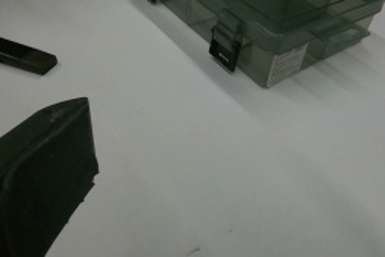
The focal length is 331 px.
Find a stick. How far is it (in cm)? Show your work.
Position in the image: (11, 55)
Edges: (6, 64), (14, 41)
Span in pixels = √((14 - 6)² + (64 - 41)²) = 24 px
Physical span ≈ 1.7 cm
Distance from the camera = focal length · physical span / span in pixels = 331 · 1.7 / 24 = 23.4 cm
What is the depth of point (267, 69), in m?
0.223
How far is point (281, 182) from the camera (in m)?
0.180
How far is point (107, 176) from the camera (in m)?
0.171
